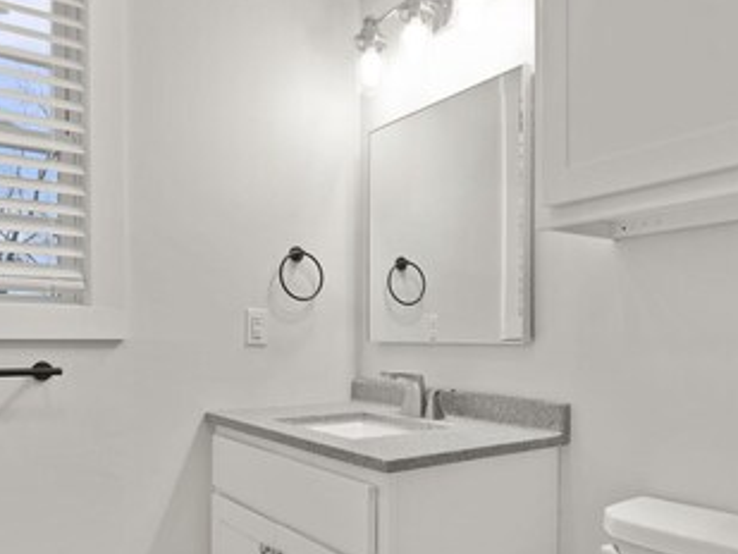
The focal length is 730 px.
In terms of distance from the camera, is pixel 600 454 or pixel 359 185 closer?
pixel 600 454

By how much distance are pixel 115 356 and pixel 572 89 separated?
1.36 metres

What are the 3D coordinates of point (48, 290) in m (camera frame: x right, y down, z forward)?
(-0.83, 0.04, 1.97)

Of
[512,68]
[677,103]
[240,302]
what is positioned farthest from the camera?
[240,302]

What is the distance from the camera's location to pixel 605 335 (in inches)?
63.4

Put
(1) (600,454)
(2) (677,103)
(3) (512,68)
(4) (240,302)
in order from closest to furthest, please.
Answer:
(2) (677,103) < (1) (600,454) < (3) (512,68) < (4) (240,302)

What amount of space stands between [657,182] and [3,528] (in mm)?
1729

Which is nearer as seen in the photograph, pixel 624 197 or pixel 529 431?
pixel 624 197

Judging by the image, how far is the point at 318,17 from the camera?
246 cm

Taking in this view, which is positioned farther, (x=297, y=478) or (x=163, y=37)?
(x=163, y=37)

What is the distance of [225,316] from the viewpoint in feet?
7.26

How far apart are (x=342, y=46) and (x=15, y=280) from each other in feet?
4.13

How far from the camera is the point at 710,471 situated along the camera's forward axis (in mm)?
1370

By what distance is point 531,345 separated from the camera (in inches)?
71.2

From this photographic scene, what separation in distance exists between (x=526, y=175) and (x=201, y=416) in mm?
1149

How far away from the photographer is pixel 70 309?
1946mm

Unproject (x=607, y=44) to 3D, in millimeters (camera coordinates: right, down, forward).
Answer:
(433, -416, 1340)

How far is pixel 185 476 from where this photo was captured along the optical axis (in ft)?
6.94

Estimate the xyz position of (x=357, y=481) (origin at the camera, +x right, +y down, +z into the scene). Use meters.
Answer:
(-0.02, 0.42, 1.47)

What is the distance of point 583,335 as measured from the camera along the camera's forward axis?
1.66 metres

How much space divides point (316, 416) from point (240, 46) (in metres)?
1.13

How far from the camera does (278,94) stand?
7.73 ft

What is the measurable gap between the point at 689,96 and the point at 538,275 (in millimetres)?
685
